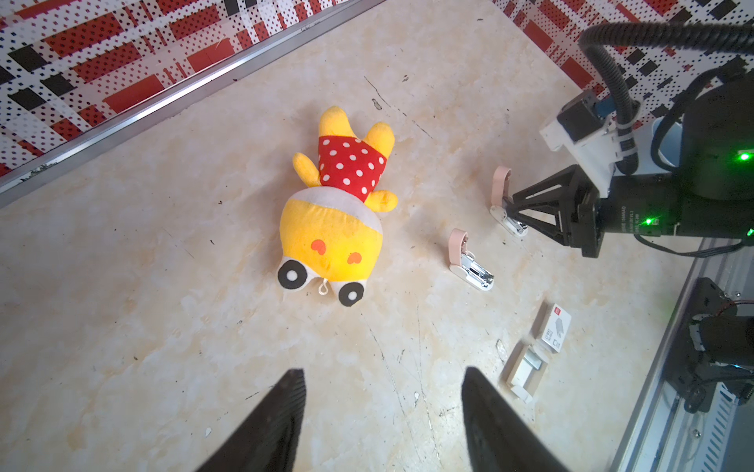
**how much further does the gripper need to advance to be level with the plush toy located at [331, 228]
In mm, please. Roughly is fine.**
About 183 mm.

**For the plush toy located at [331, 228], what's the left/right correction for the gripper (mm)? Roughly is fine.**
Close to 49 mm to the left.

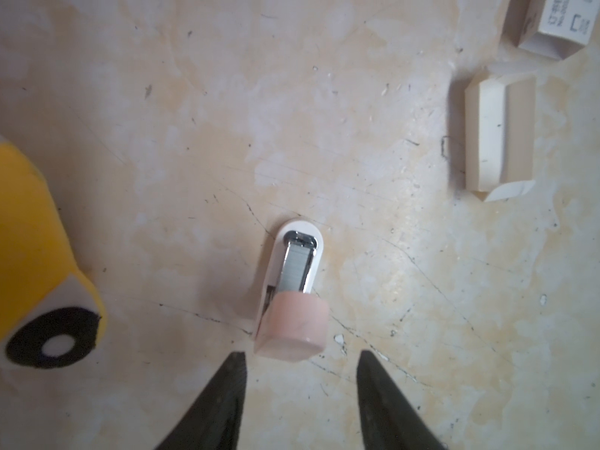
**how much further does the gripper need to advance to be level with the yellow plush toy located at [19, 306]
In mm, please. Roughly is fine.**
About 11 mm.

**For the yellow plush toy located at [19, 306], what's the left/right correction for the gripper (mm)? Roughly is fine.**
Close to 104 mm to the left.

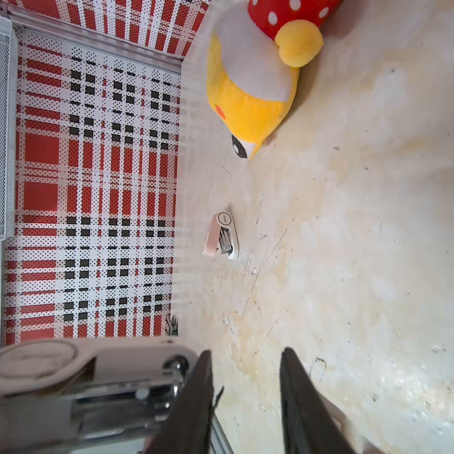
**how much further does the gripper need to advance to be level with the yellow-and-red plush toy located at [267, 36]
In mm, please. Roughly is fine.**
About 185 mm.

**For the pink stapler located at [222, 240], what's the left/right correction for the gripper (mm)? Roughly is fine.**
Close to 27 mm to the left.

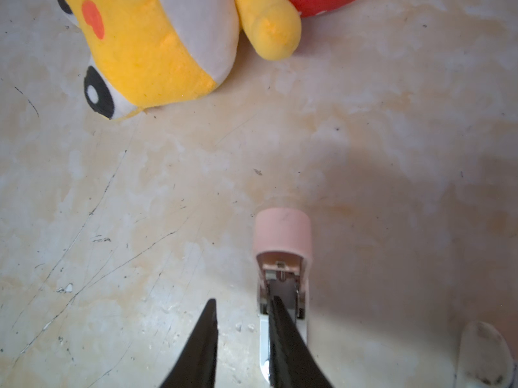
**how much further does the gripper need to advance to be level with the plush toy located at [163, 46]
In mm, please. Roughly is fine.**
About 63 mm.

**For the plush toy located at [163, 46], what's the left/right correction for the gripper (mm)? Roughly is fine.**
Close to 37 mm to the left.

